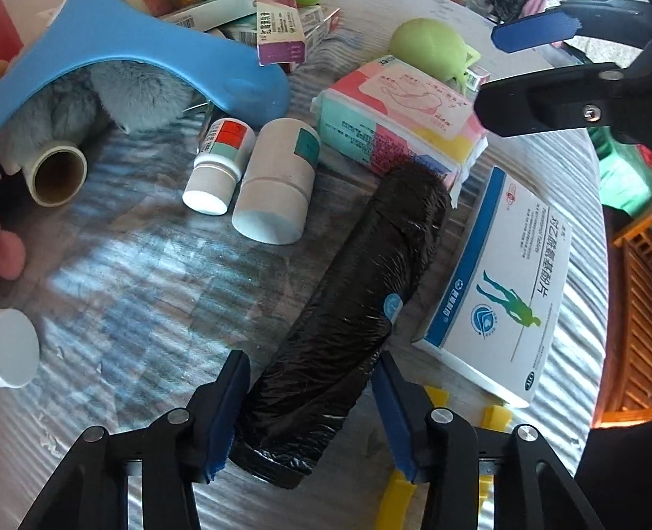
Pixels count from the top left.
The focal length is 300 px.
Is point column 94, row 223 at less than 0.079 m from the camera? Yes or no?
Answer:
no
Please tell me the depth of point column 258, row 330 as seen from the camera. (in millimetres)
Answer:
131 mm
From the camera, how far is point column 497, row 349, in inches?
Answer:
4.7 in
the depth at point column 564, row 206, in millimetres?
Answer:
185 mm
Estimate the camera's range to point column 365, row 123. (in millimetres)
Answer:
139 mm
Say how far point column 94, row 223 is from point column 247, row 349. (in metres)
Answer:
0.126 m
